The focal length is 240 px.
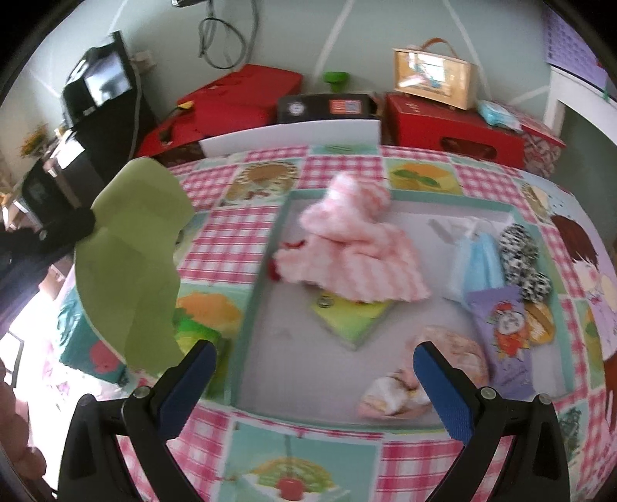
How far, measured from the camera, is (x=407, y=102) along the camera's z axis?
0.425m

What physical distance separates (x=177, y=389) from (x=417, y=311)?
0.602 feet

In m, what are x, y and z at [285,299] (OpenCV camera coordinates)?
(-0.025, 0.024, 0.214)

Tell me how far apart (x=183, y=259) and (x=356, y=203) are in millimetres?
222

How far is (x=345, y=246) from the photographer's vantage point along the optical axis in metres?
0.204

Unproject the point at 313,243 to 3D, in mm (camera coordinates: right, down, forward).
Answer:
(1, -23, 191)

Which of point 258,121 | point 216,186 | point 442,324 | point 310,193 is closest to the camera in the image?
point 442,324

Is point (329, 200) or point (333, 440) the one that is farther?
point (329, 200)

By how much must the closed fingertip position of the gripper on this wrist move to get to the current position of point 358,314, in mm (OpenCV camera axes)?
(32, -6, 40)

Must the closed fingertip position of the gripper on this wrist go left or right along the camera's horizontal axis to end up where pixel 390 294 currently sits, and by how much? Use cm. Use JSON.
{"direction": "right", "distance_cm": 5.6}

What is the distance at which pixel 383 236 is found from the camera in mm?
186

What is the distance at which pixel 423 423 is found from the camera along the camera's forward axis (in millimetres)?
134

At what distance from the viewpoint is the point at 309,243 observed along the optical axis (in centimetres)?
19.5

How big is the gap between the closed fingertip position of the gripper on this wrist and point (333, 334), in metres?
0.063

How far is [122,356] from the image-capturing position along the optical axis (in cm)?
9.5

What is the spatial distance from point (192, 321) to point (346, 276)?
0.459 ft

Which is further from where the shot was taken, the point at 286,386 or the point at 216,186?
the point at 216,186

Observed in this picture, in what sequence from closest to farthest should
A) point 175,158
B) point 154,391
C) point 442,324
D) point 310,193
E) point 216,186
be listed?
1. point 154,391
2. point 442,324
3. point 310,193
4. point 216,186
5. point 175,158

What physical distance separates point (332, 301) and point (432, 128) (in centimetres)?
44.0

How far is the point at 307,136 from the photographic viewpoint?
1.366 ft

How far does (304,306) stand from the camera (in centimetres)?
20.7

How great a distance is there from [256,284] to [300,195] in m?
0.124

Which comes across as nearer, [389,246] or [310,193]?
[389,246]

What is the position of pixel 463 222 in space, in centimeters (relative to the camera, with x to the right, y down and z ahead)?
(18.1, -6.0, 23.8)

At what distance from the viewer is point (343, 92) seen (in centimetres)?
55.0

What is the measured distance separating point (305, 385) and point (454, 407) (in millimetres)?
123

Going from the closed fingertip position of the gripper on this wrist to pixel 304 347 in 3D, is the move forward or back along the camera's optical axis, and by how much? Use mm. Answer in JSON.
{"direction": "forward", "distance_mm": 56}
